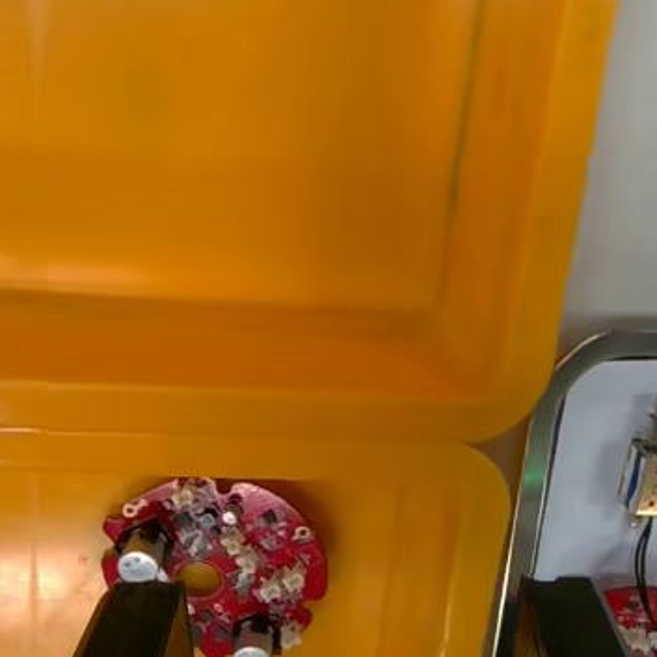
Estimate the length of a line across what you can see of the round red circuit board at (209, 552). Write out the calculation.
True span ≈ 9.1 cm
Opposite edges: (136, 499), (308, 624)
Apparent span = √((308 - 136)² + (624 - 499)²) = 213 px
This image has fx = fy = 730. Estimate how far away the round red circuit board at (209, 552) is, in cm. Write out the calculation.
Depth = focal length × true span / apparent span = 730 × 9.1 / 213 = 31.2 cm
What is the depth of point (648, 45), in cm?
27.7
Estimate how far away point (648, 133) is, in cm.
28.6
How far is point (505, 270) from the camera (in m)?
0.231
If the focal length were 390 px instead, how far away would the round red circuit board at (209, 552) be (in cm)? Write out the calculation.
Depth = focal length × true span / apparent span = 390 × 9.1 / 213 = 16.7 cm
